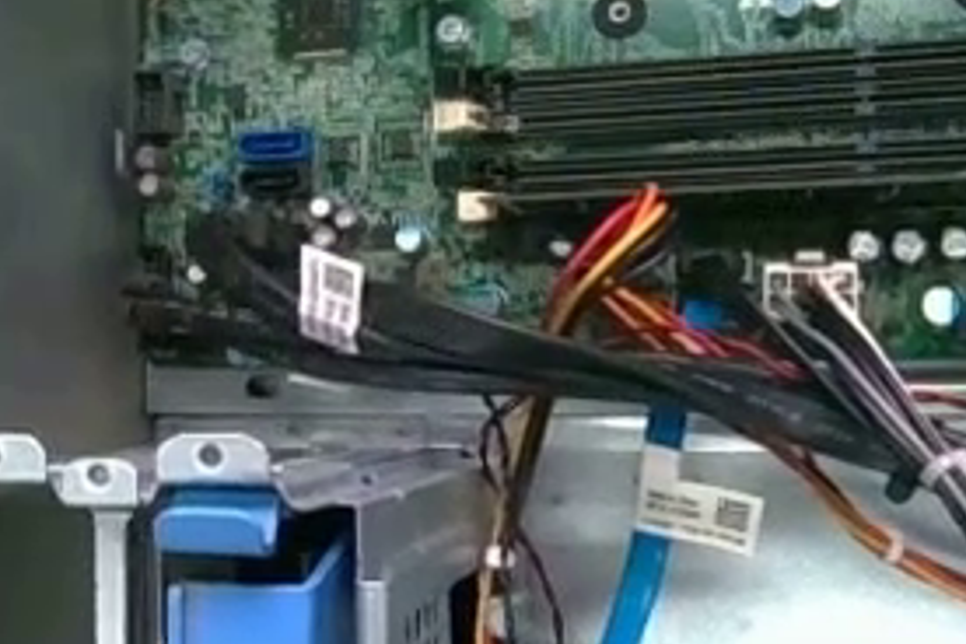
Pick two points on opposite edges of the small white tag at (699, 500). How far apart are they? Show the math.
Real size ≈ 2.4 cm
Endpoints: (639, 485), (761, 516)
Size in the image = sqrt((761 - 639)^2 + (516 - 485)^2) = 126 px
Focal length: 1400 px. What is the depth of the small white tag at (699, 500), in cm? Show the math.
Distance from the camera = focal length * real size / size in the image = 1400 * 2.4 / 126 = 26.7 cm
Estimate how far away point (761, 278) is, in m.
0.29
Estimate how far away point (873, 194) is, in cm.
29.2
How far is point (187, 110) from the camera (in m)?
0.35
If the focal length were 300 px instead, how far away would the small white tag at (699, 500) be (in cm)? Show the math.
Distance from the camera = focal length * real size / size in the image = 300 * 2.4 / 126 = 5.7 cm
